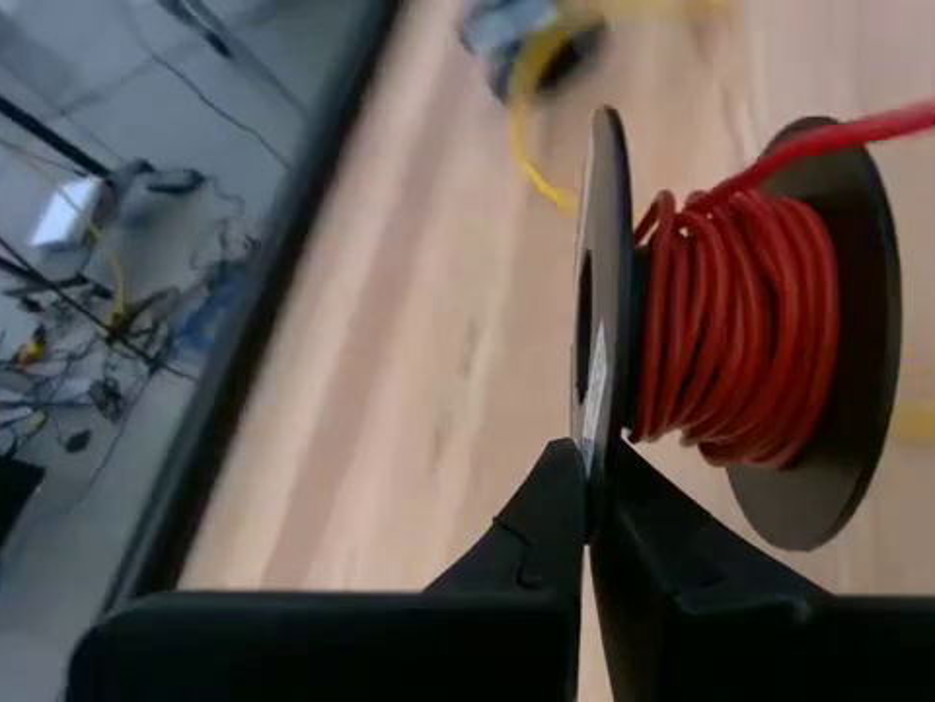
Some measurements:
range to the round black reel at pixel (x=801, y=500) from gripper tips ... 3.4 centimetres
